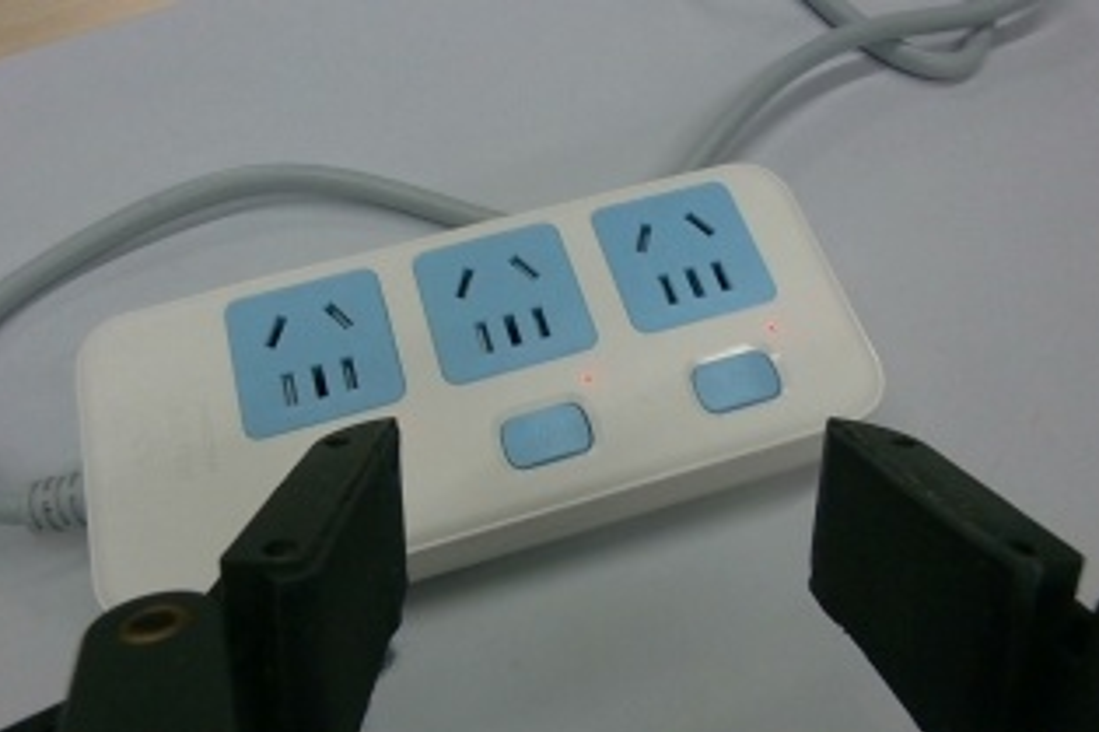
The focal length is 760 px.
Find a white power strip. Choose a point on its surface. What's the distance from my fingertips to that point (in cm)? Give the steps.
Where the fingertips would meet: at (618, 464), depth ≈ 11.2 cm
White power strip: at (607, 348), depth ≈ 16.4 cm
Forward = object depth − fingertip depth = 16.4 − 11.2 = 5.2 cm
Right of the fingertips ≈ 0.3 cm
Down from the fingertips ≈ -2.2 cm
Straight-line distance = √(forward² + right² + down²) = √(5.2² + 0.3² + (-2.2)²) = 5.7 cm
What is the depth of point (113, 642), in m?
0.064
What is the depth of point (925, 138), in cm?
22.9
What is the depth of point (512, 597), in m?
0.172
